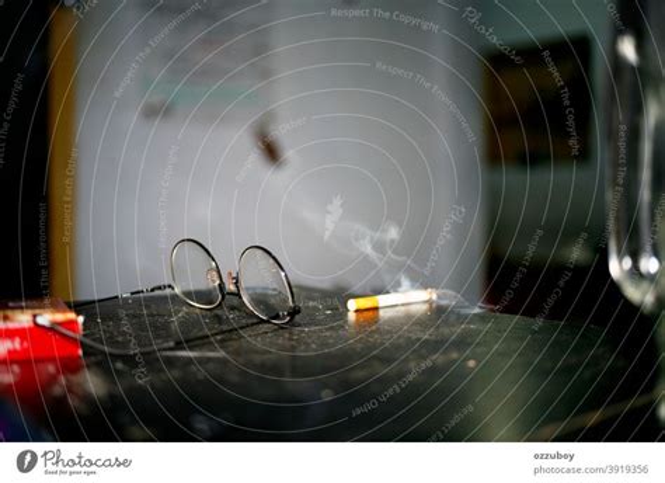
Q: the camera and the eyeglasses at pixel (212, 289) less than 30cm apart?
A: No
